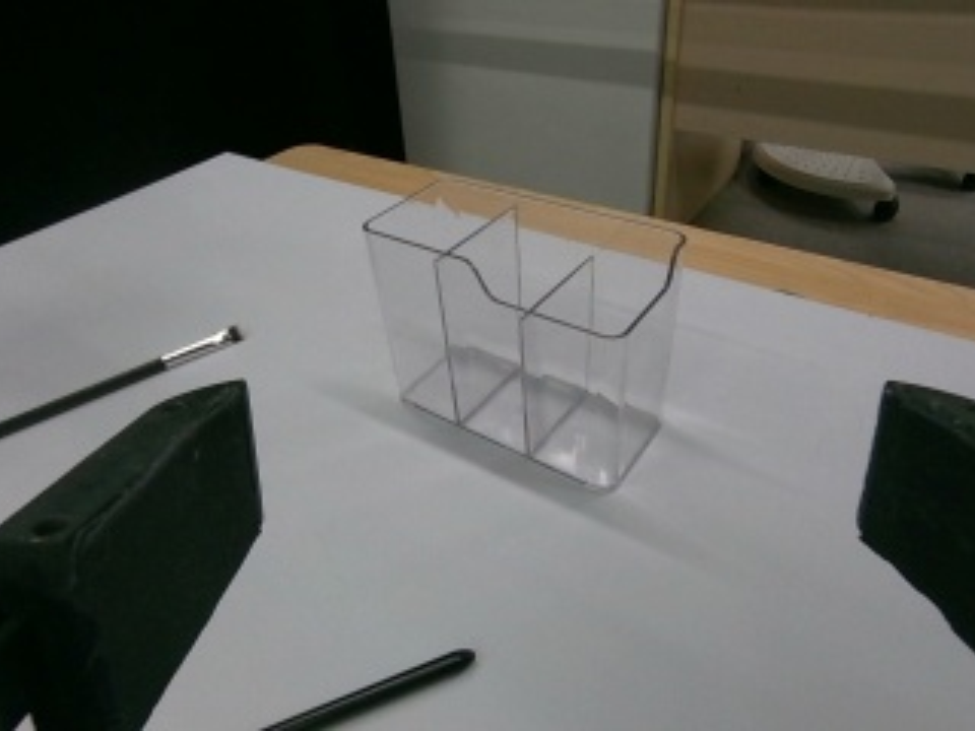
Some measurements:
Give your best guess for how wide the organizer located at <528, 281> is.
Just about 13.3 centimeters.
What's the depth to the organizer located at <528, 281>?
Approximately 32.0 centimeters.
